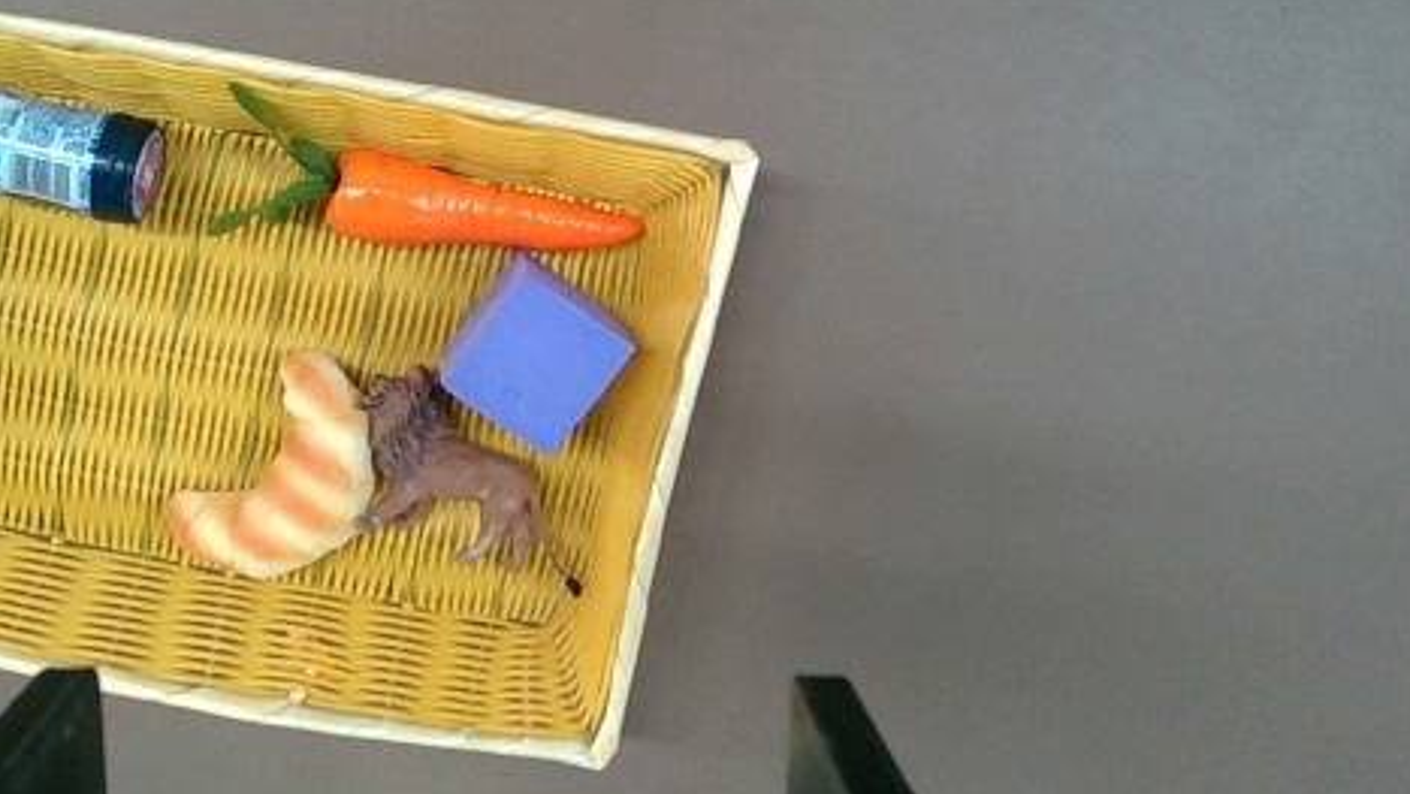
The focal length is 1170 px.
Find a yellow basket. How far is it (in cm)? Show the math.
Location: (22, 369)
Endpoints: (182, 703), (295, 64)
Size in the image = sqrt((295 - 182)^2 + (703 - 64)^2) = 649 px
Real size: about 28.9 cm
Distance from the camera = focal length * real size / size in the image = 1170 * 28.9 / 649 = 52.1 cm
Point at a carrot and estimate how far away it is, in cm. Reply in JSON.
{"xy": [390, 197], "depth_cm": 52.3}
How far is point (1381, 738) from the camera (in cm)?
60.2
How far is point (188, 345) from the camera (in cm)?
56.4
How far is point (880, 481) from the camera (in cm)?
58.0
